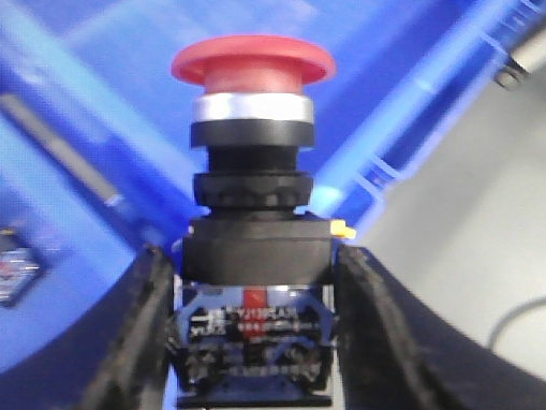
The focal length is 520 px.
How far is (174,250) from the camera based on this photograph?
0.409 feet

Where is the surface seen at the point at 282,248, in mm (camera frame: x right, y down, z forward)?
(2, 9, 115)

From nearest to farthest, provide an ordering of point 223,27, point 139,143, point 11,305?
point 139,143, point 11,305, point 223,27

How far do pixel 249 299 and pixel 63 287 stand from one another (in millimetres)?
298

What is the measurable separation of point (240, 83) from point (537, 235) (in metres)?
1.50

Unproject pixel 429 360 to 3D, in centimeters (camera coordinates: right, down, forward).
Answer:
(2.2, 2.2, 7.8)

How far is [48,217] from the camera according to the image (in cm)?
23.3

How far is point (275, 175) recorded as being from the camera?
0.12 meters

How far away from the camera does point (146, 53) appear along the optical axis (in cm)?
46.6

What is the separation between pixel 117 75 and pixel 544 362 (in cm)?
124.9

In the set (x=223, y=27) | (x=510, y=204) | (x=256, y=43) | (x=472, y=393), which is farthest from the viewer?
(x=510, y=204)

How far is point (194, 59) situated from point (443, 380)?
7.8cm

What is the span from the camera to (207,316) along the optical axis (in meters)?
0.12

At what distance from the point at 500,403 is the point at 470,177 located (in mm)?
1519

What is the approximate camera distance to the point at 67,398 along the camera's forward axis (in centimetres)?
6.5

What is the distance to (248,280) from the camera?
0.11m

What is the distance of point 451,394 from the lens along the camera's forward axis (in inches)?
2.74

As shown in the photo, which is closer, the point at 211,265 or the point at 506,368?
the point at 506,368

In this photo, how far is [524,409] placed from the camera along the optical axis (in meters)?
0.07

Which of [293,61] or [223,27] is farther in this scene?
[223,27]

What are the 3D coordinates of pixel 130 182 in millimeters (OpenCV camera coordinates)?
(-84, -13, 306)

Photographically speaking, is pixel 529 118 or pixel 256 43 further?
pixel 529 118

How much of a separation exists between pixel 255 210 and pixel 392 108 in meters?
0.20
